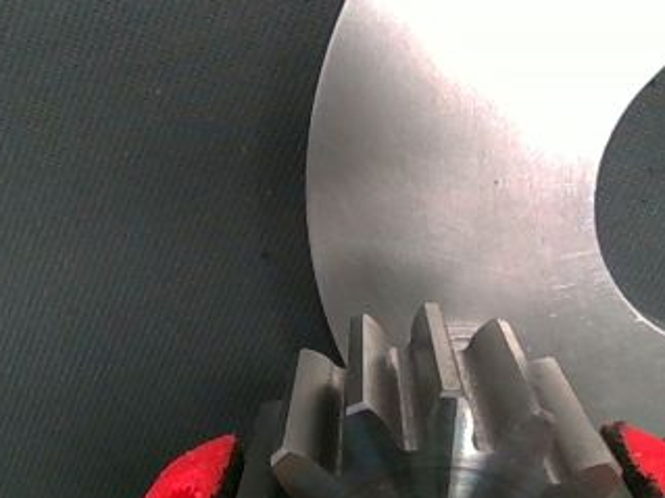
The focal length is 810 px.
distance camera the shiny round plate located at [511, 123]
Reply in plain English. Looks like 11.2 cm.
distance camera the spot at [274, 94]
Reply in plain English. Looks like 11.7 cm.
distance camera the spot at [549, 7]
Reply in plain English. Looks like 10.7 cm.
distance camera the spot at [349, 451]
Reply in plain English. Looks like 7.5 cm.
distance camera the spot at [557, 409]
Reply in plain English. Looks like 8.2 cm.
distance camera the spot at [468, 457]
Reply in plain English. Looks like 7.4 cm.
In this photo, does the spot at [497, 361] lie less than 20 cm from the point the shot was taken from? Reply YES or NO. YES
